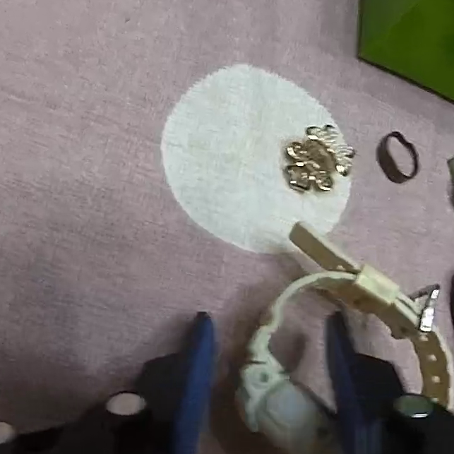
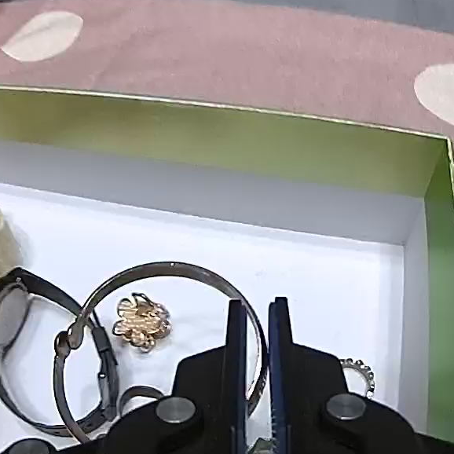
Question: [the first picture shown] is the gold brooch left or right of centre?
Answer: right

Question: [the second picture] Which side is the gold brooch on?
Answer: left

